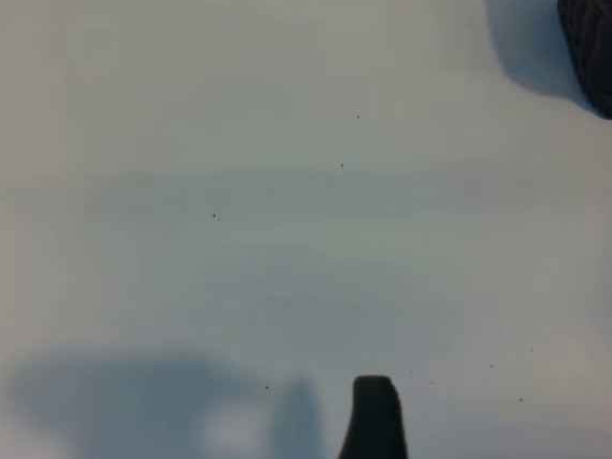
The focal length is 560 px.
Measured from the camera, pixel (x=513, y=440) is 0.284 meters away.
The distance separating pixel (x=132, y=294) and pixel (x=270, y=353) is roughly 0.085 meters.
In this image, the depth of pixel (x=270, y=353) is roughly 0.300 meters.
The straight-line distance between pixel (x=520, y=456) and pixel (x=513, y=440) is 0.008 meters.
Between pixel (x=109, y=372) and pixel (x=536, y=343), the distance is 0.230 meters.
